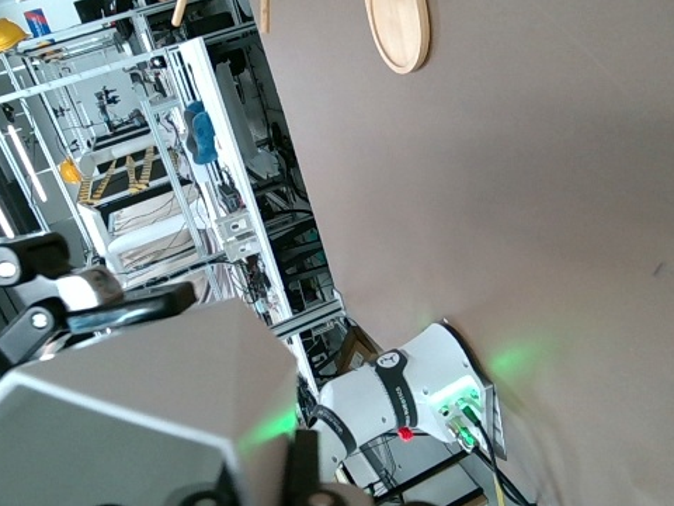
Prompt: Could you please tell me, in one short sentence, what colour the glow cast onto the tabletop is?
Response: The glow on the tabletop is green.

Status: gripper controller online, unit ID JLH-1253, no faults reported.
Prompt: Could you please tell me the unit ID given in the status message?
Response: JLH-1253

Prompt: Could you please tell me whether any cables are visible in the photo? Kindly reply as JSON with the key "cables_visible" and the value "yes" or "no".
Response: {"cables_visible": "yes"}

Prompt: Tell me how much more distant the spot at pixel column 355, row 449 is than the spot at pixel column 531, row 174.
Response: I'd say 30.0 centimeters.

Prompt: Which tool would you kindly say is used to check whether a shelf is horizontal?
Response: A spirit level

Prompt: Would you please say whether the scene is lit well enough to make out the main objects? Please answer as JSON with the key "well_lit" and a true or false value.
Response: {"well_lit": true}

